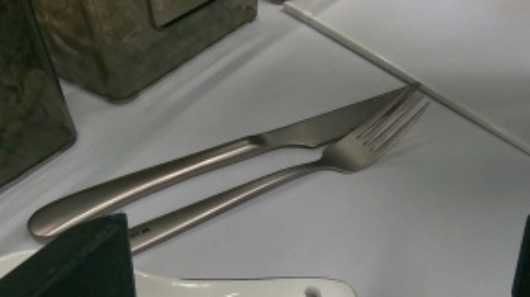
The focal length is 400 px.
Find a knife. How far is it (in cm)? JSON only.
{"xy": [310, 132], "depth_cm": 22.4}
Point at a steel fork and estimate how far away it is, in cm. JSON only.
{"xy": [362, 147], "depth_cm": 22.1}
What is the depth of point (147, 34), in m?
0.224
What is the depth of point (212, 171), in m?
0.202
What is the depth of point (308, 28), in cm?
31.6
